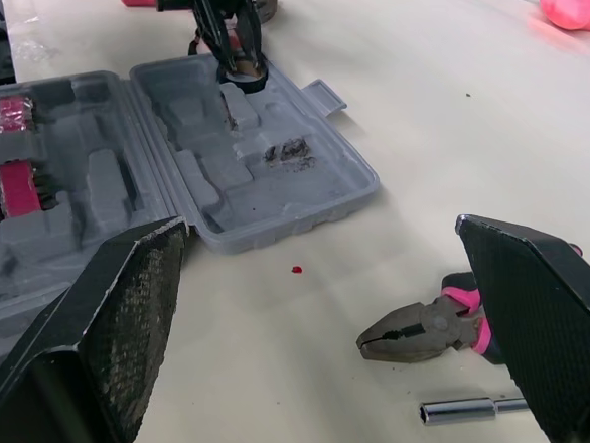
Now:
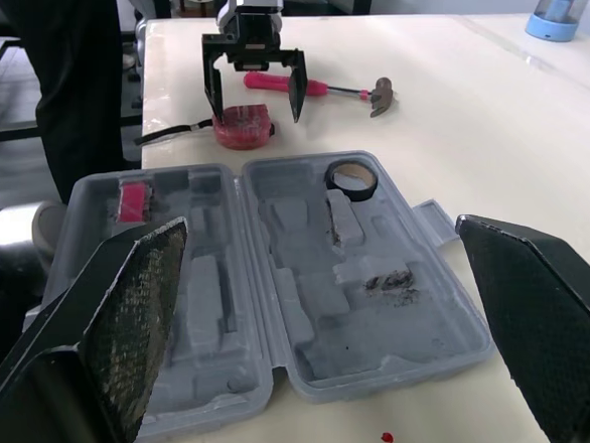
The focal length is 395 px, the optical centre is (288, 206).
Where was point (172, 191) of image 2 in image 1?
[56, 105]
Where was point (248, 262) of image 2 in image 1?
[147, 150]
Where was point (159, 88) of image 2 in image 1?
[24, 13]
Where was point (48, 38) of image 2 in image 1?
out of view
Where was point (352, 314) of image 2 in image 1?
[256, 183]
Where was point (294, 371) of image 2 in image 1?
[203, 225]
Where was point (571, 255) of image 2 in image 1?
on the gripper
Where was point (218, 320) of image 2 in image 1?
[124, 201]
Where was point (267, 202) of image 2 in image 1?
[161, 104]
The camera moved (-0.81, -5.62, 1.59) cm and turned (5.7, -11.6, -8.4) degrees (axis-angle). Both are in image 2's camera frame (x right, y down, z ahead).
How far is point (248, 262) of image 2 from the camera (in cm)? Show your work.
Match in image 1: (147, 150)
Lens distortion: small
With the camera's turn undone = (147, 150) rotated by (-5.7, 11.6, 8.4) degrees = (239, 178)
Disparity in y = 178 − 262 = -84 px
Pixels from centre = 178 − 206 = -28 px
Depth = (focal length × move down − pixels from centre × move ahead) / disparity = (395 × (-5.62) − (-28) × 1.59) / (-84) = (-2219.9 − (-44.52)) / (-84) = -2175.38 / (-84) = 25.9 cm
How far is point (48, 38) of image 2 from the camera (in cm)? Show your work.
Match in image 1: out of view, so can't triangulate
Depth by eye ≈ 77.9 cm
